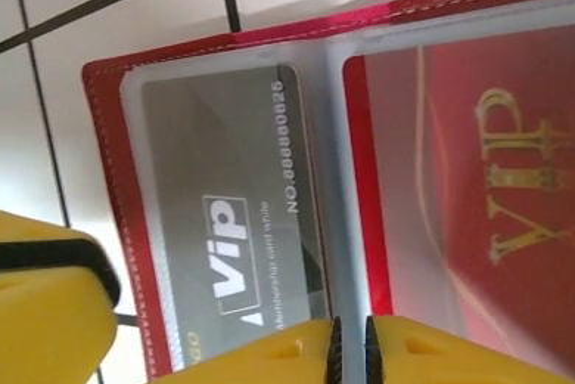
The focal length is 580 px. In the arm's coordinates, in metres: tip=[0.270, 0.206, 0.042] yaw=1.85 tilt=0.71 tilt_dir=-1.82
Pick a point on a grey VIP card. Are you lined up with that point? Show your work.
Grey VIP card: at (226, 155)
Spot straight below the gripper: (421, 302)
Offset right in the image ≈ -0.047 m
Offset up in the image ≈ 0.025 m
Image right, in the arm's axes = (cos(yaw), sin(yaw)) = (cos(1.85), sin(1.85)) = (-0.276, 0.961)
Image up, in the arm's axes = (-sin(yaw), cos(yaw)) = (-0.961, -0.276)
Move = offset right * image right + offset up * image up = -0.047 * (-0.276, 0.961) + 0.025 * (-0.961, -0.276) = (-0.011, -0.052) m
New position = tip + move = (0.270, 0.206) + (-0.011, -0.052) = (0.259, 0.154) m
Length of the move = sqrt((-0.011)^2 + (-0.052)^2) = 0.053 m
Lined up (within 0.02 m)? 0.053 >= 0.02, so no
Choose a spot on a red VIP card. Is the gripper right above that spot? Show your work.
Red VIP card: at (500, 141)
Spot straight below the gripper: (421, 302)
Offset right in the image ≈ 0.015 m
Offset up in the image ≈ 0.032 m
Image right, in the arm's axes = (cos(yaw), sin(yaw)) = (cos(1.85), sin(1.85)) = (-0.276, 0.961)
Image up, in the arm's axes = (-sin(yaw), cos(yaw)) = (-0.961, -0.276)
Move = offset right * image right + offset up * image up = 0.015 * (-0.276, 0.961) + 0.032 * (-0.961, -0.276) = (-0.035, 0.006) m
New position = tip + move = (0.270, 0.206) + (-0.035, 0.006) = (0.235, 0.212) m
Length of the move = sqrt((-0.035)^2 + 0.006^2) = 0.036 m
Lined up (within 0.02 m)? 0.036 >= 0.02, so no
